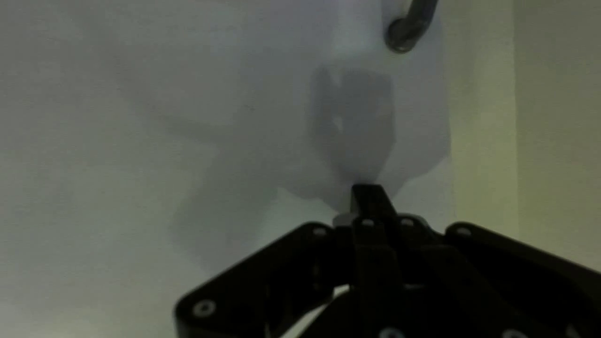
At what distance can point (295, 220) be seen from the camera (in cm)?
17.8

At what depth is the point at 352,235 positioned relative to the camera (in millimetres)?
121

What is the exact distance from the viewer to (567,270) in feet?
0.327

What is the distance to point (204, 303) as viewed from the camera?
0.284ft

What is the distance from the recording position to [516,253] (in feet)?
0.352

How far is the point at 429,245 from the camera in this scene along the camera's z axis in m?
0.107

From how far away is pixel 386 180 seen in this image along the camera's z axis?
0.177 metres

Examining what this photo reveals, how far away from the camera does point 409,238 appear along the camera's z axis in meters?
0.118

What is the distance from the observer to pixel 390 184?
0.584 ft
